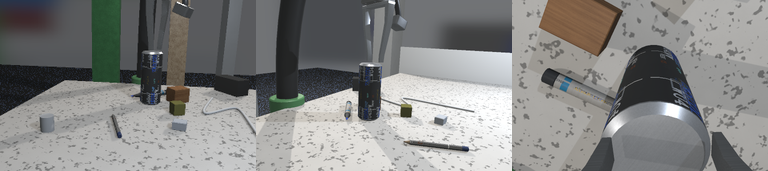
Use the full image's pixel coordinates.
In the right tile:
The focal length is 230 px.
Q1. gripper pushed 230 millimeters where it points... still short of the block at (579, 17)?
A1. No.

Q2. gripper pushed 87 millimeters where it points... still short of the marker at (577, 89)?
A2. Yes.

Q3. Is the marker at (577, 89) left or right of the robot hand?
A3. Left.

